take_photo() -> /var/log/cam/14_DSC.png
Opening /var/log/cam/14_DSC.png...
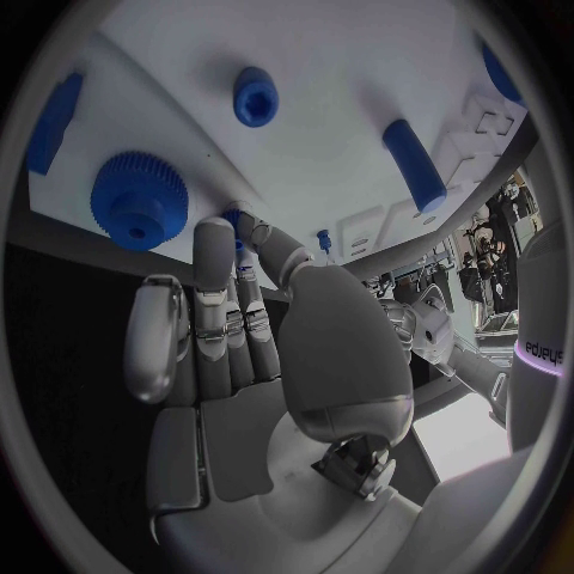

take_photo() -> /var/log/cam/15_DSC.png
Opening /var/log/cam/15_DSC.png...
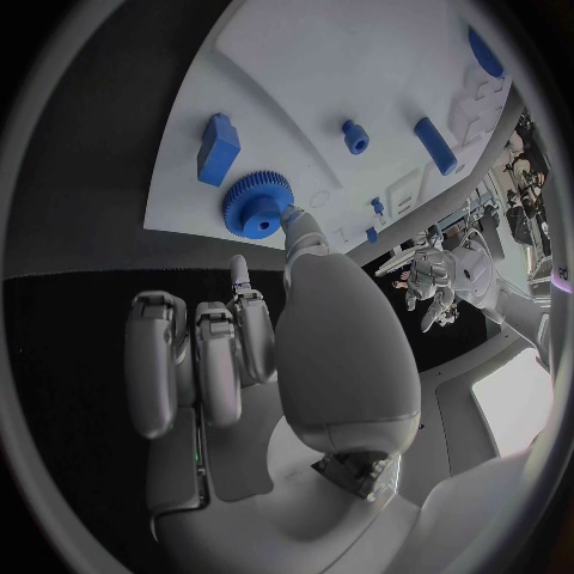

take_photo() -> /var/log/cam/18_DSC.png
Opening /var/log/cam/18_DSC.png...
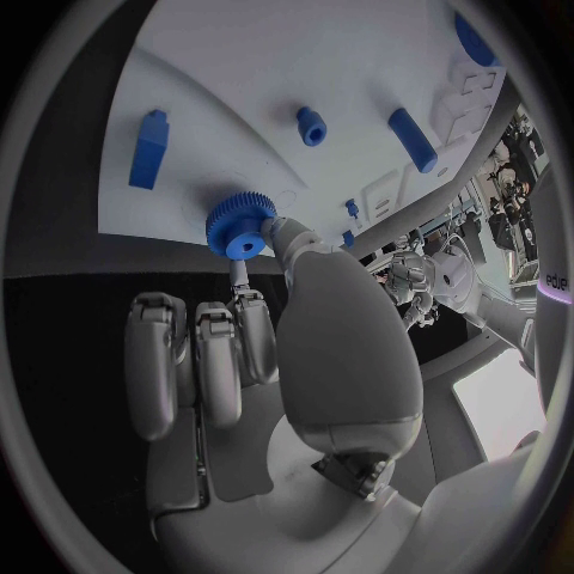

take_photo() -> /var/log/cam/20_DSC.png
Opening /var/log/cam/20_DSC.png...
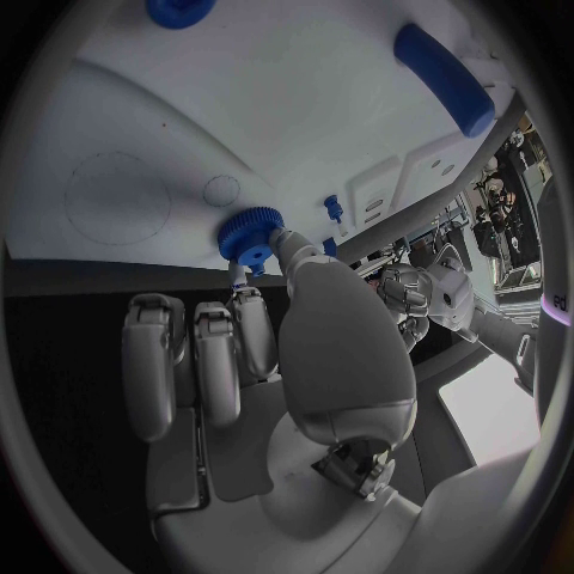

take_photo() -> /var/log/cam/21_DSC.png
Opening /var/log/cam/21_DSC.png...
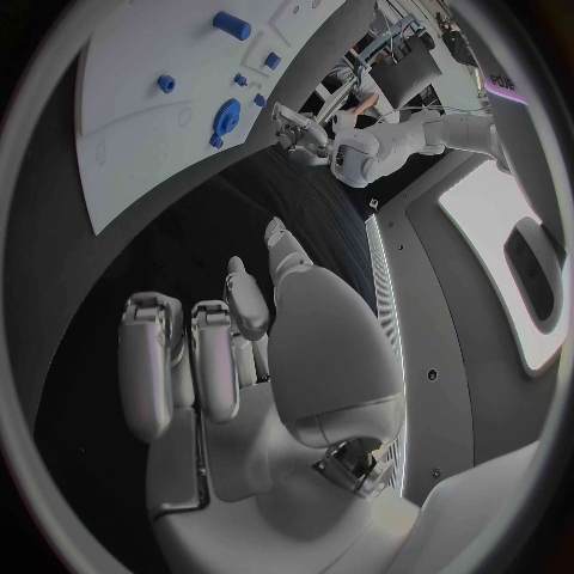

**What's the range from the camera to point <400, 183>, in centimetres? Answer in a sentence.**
Point <400, 183> has a depth from the camera of 222.9 cm.

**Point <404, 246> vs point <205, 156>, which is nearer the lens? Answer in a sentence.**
Depth-wise, of point <404, 246> and point <205, 156>, the nearer is point <205, 156>.

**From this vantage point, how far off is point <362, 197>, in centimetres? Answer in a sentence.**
Point <362, 197> is at a depth of 252.6 cm.

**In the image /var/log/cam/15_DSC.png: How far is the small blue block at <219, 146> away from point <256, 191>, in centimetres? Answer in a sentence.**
A string stretched from the small blue block at <219, 146> to point <256, 191> would measure 5.1 cm.

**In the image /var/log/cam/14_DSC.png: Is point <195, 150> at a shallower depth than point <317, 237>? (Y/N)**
Y

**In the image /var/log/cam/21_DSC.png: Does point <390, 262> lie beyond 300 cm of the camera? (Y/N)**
N

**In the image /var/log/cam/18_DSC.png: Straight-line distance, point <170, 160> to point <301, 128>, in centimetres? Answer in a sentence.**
The actual distance between point <170, 160> and point <301, 128> is close to 7.3 cm.

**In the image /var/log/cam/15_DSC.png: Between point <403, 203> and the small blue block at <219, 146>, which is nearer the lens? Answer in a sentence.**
Comparing the small blue block at <219, 146> and point <403, 203>, the smaller distance from the camera belongs to the small blue block at <219, 146>.

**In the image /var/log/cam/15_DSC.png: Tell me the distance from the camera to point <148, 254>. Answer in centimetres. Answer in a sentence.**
Seen from the camera, point <148, 254> lies at a depth of 13.1 cm.

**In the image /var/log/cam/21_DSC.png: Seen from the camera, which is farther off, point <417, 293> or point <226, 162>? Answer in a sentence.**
Depth comparison of point <417, 293> and point <226, 162>: the farther is point <417, 293>.

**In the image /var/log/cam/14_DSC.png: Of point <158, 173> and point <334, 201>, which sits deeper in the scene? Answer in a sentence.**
Looking at point <158, 173> and point <334, 201>, the one further back is point <334, 201>.

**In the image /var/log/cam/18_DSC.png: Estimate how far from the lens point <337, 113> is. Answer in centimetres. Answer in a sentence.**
The distance between the lens and point <337, 113> is 7.0 cm.

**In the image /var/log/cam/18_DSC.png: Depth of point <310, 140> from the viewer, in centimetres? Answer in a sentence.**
The distance from the camera to point <310, 140> is 6.5 cm.

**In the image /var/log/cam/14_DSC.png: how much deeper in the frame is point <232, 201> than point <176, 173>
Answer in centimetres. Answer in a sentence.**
The range offset of point <232, 201> beyond point <176, 173> is 3.4 cm.

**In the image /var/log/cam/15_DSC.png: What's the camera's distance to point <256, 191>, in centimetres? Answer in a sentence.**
From the lens, point <256, 191> is about 10.3 cm away.

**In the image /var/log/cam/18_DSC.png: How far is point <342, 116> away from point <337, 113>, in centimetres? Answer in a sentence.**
The 3D distance between point <342, 116> and point <337, 113> comes to 0.4 cm.

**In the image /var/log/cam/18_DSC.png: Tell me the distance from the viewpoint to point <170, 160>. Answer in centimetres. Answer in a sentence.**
The camera's distance to point <170, 160> comes out to 6.8 cm.

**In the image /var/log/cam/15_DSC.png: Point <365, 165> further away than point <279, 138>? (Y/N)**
Y

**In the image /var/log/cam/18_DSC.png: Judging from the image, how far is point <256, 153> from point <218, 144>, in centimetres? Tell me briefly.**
Straight-line distance, point <256, 153> to point <218, 144>: 2.6 cm.

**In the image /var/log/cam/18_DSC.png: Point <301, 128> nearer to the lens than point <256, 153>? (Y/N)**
Y

